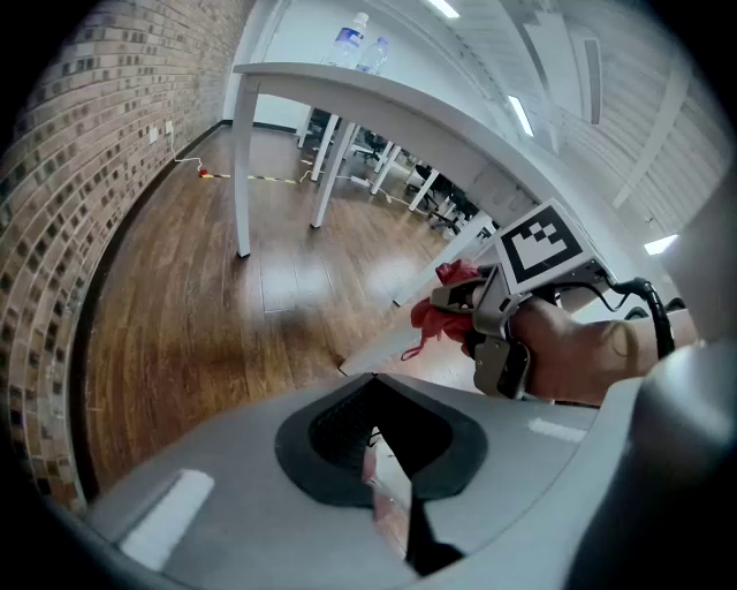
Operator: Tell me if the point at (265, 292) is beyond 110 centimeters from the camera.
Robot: nope
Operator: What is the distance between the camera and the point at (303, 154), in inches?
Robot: Roughly 72.2 inches from the viewpoint.
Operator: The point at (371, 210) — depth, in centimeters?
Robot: Roughly 160.7 centimeters from the viewpoint.
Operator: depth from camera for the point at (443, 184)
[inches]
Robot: Approximately 89.4 inches.
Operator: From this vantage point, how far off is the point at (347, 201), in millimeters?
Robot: Roughly 1507 millimeters.
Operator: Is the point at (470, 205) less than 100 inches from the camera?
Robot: yep
